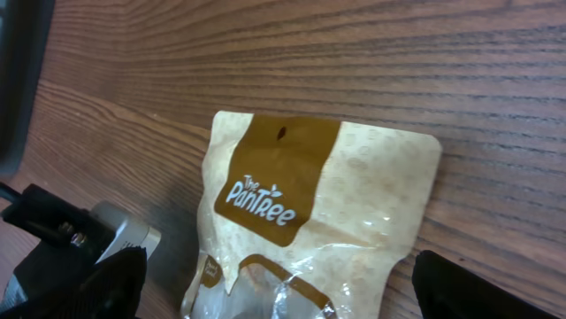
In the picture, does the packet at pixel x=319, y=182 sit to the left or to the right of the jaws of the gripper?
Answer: Right.
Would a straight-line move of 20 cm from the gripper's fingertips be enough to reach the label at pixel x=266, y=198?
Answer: Yes.
